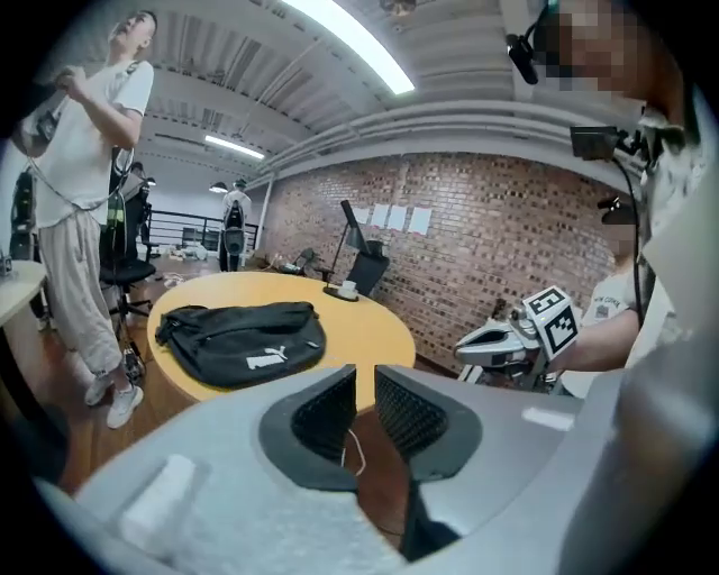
From the camera's viewpoint, the closer of point 492,171 and point 438,172 is point 492,171.
The distance from the camera to point 374,165 is 2.12 m.
The distance from the camera to point 301,212 is 3.14 m.
The distance separating point 419,157 and point 301,212 is roughly 2.37 m.
Taking depth into account, point 492,171 and point 498,275 are 1.05 m apart.
The camera depth at point 498,275 is 1.31 m.
